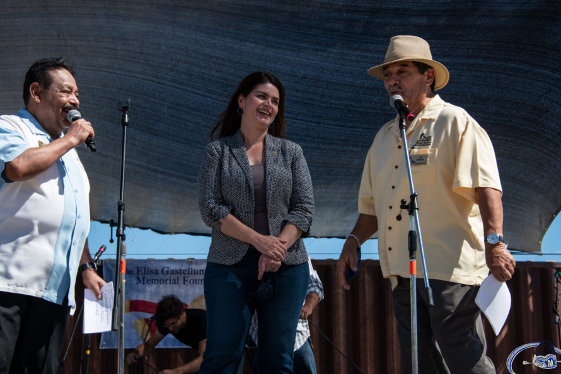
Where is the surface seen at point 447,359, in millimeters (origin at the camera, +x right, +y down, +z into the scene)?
(678, 701, 2412)

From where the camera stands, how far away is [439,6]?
4061mm

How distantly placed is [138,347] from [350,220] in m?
2.21

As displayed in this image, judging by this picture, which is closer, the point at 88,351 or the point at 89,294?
the point at 89,294

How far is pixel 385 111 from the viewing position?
474cm

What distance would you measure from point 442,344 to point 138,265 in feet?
10.6

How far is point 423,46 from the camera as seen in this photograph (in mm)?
2905

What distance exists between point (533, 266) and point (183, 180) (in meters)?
3.07

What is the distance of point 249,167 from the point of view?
273cm

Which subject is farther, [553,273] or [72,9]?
[553,273]

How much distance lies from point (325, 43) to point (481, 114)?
143 cm

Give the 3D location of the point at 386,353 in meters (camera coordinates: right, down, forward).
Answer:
(0.87, 1.38, 4.91)

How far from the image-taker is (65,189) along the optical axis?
2.47m

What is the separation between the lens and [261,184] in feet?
8.90

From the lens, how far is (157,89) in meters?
4.54

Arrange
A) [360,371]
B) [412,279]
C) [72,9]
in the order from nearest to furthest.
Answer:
[412,279], [72,9], [360,371]

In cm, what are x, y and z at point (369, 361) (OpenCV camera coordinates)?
(74, 144, 490)

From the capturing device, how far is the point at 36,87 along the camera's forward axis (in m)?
2.57

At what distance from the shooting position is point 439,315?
2.45 meters

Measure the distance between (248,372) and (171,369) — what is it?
63cm

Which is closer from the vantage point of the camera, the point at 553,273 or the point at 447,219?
the point at 447,219

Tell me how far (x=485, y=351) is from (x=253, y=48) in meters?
2.79

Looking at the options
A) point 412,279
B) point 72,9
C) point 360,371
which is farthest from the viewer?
point 360,371
